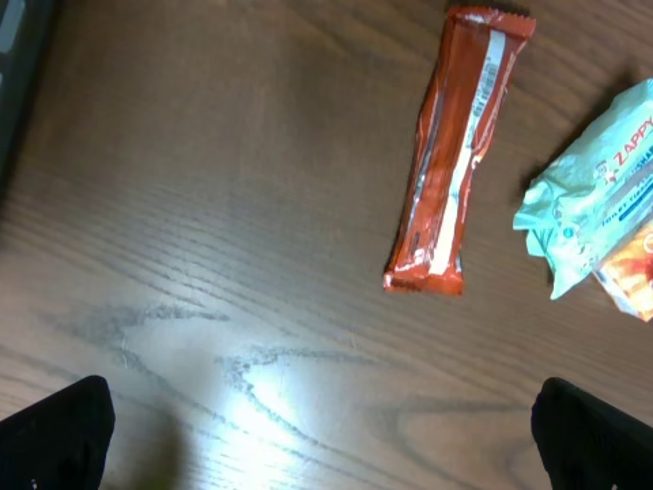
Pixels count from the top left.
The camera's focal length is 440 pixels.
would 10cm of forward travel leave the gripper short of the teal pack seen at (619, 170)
yes
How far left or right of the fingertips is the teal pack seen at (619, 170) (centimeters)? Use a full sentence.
With respect to the gripper tips, the lateral displacement of the teal pack seen at (619, 170) is 17.3cm right.
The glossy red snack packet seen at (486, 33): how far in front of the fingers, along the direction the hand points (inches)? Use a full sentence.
The gripper's remaining advance to be level with the glossy red snack packet seen at (486, 33) is 8.3in.
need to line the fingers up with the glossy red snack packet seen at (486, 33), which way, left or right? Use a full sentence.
To bring the tool in line with the glossy red snack packet seen at (486, 33), nudge it right.
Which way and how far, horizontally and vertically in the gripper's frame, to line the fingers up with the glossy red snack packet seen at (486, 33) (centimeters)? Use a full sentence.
In the tool frame, pointing the fingers straight at the glossy red snack packet seen at (486, 33) calls for a shift of 9.6cm right and 7.1cm up.
